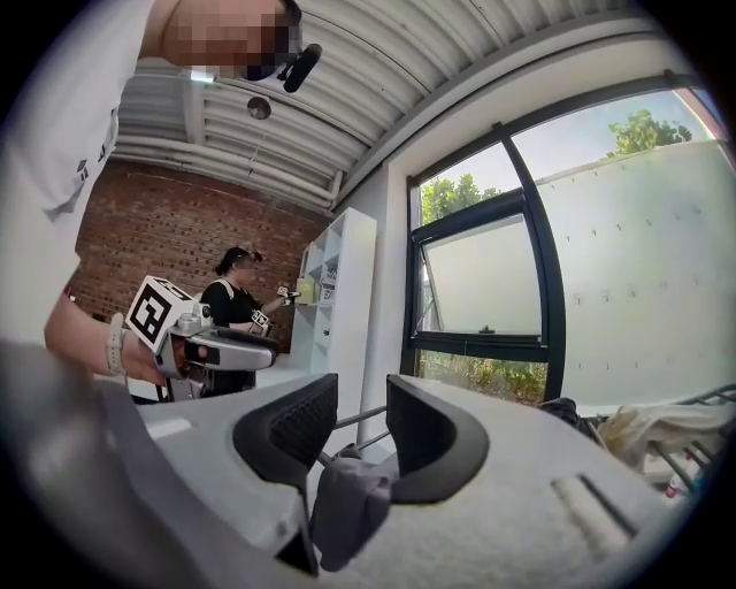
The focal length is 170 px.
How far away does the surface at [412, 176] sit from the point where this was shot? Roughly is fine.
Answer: 149 centimetres.
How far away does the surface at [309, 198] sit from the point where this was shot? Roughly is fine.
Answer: 181 centimetres.
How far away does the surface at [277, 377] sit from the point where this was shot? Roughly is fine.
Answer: 97 centimetres.
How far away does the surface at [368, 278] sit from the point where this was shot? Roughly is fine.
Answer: 112 centimetres.
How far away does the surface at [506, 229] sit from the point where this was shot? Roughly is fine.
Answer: 86 centimetres.
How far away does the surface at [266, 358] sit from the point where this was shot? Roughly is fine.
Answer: 19 centimetres.
